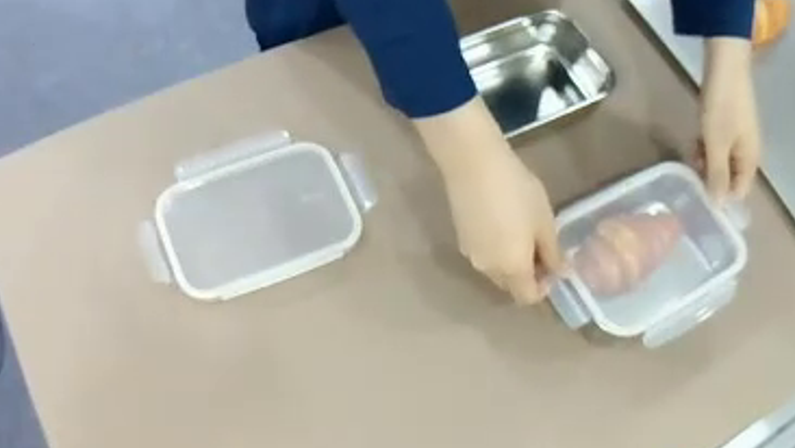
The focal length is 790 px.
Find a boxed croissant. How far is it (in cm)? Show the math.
Location: (657, 257)
Endpoints: (610, 185), (683, 331)
Size in pixels = sqrt((683 - 610)**2 + (331 - 185)**2) = 163 px
True size ~ 16.1 cm
Distance = focal length * true size / size in pixels = 790 * 16.1 / 163 = 78.0 cm
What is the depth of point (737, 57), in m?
0.740
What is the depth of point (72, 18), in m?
1.924
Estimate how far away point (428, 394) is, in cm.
70.9
